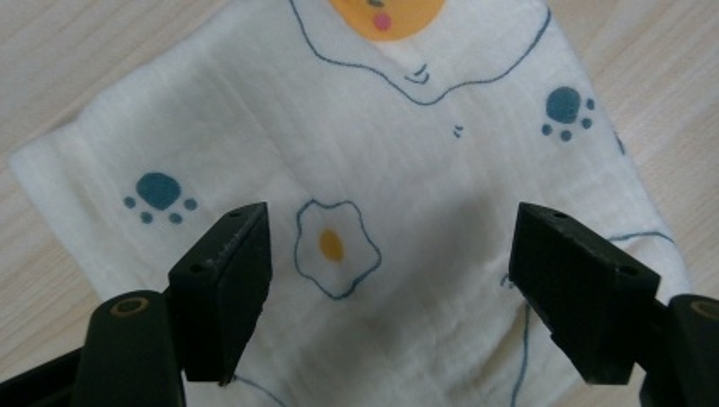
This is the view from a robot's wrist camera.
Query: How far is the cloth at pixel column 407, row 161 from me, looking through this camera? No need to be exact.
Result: 0.11 m
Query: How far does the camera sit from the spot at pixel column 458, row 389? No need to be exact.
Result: 0.12 m
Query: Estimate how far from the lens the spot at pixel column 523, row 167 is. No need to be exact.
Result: 0.10 m
